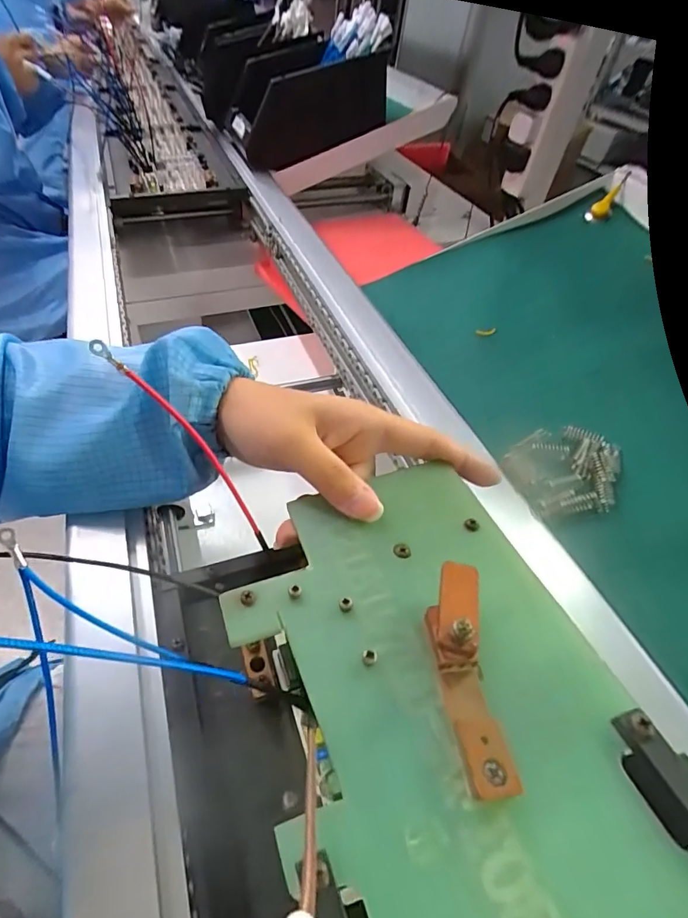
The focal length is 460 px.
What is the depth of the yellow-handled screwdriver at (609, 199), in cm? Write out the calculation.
Edges: (584, 215), (630, 173)
Real size parallel to the image plane ≈ 6.8 cm
Apparent size = √((630 - 584)² + (215 - 173)²) = 62 px
Depth = focal length · real size / apparent size = 460 · 6.8 / 62 = 50.5 cm
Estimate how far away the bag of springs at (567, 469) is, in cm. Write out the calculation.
Edges: (500, 467), (621, 467)
Real size parallel to the image plane ≈ 8.4 cm
Apparent size = 621 - 500 = 121 px
Depth = focal length · real size / apparent size = 460 · 8.4 / 121 = 31.9 cm
